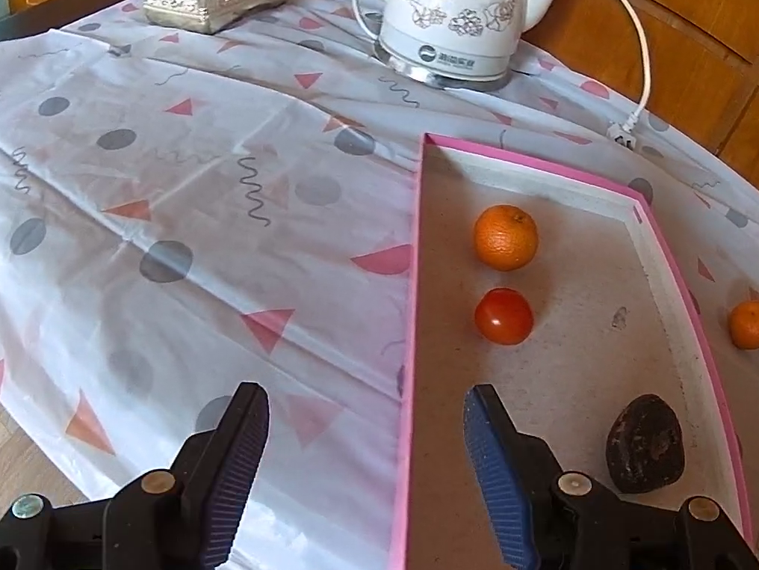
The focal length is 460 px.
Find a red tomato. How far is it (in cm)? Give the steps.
Pixel: (504, 316)
Opposite edges: (484, 337), (524, 298)
Apparent size = sqrt((524 - 484)^2 + (337 - 298)^2) = 56 px
Actual size: about 2.8 cm
Distance from the camera = focal length * actual size / apparent size = 460 * 2.8 / 56 = 23.0 cm
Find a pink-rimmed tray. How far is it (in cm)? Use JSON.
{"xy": [592, 300], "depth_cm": 26.0}
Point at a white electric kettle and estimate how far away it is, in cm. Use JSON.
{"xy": [454, 6], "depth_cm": 36.3}
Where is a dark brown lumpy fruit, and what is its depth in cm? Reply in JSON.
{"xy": [646, 443], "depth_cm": 17.1}
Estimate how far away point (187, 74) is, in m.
0.366
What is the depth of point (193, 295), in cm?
21.7
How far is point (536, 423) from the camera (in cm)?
20.0
